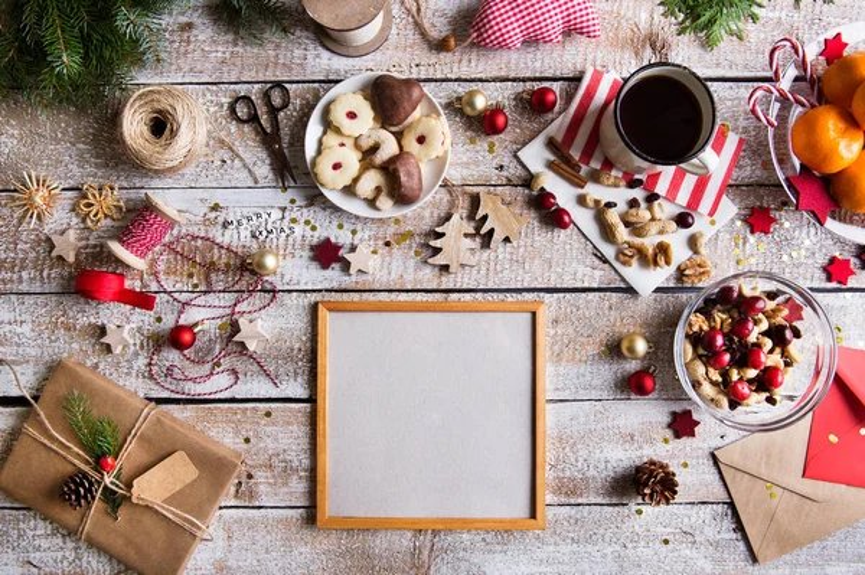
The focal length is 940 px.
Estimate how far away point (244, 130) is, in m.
0.882
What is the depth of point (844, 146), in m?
0.821
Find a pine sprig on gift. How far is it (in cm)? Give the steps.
Pixel: (95, 440)
Edges: (75, 391), (118, 518)
Size in pixels = √((118 − 75)² + (518 − 391)²) = 134 px
Actual size ≈ 12.2 cm
Distance = focal length × actual size ÷ size in pixels = 940 × 12.2 ÷ 134 = 85.6 cm
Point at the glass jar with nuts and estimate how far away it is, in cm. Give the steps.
Pixel: (756, 350)
Edges: (681, 319), (829, 382)
Size in pixels = √((829 − 681)² + (382 − 319)²) = 161 px
Actual size ≈ 14.6 cm
Distance = focal length × actual size ÷ size in pixels = 940 × 14.6 ÷ 161 = 85.2 cm
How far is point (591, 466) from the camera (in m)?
0.884
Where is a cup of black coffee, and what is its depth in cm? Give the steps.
Pixel: (661, 121)
Edges: (601, 140), (714, 105)
Size in pixels = √((714 − 601)² + (140 − 105)²) = 118 px
Actual size ≈ 10.3 cm
Distance = focal length × actual size ÷ size in pixels = 940 × 10.3 ÷ 118 = 82.1 cm
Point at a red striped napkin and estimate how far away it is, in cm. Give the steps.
Pixel: (659, 182)
Edges: (568, 108), (725, 190)
Size in pixels = √((725 − 568)² + (190 − 108)²) = 177 px
Actual size ≈ 16.4 cm
Distance = focal length × actual size ÷ size in pixels = 940 × 16.4 ÷ 177 = 87.1 cm
